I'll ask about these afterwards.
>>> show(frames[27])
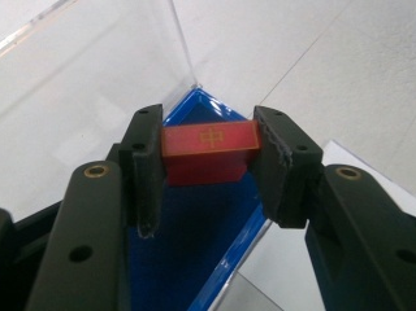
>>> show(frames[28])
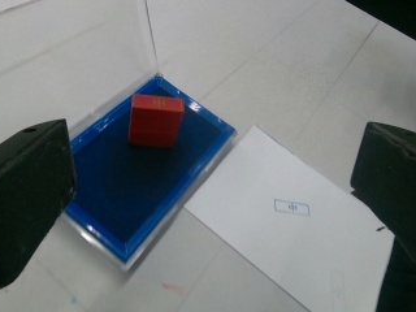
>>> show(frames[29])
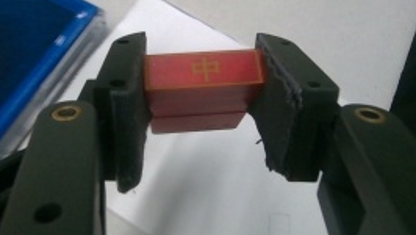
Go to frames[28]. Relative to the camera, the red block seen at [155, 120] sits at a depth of 18 cm.
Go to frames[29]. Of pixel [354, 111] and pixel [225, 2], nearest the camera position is pixel [354, 111].
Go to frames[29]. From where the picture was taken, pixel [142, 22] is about 18 cm away.
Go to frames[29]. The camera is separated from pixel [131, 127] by 8 cm.
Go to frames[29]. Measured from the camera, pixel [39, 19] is 16 cm away.
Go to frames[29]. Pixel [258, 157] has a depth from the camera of 17 cm.
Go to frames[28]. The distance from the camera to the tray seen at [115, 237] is 16 cm.
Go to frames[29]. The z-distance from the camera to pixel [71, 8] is 16 cm.
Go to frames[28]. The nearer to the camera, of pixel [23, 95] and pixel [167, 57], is pixel [23, 95].
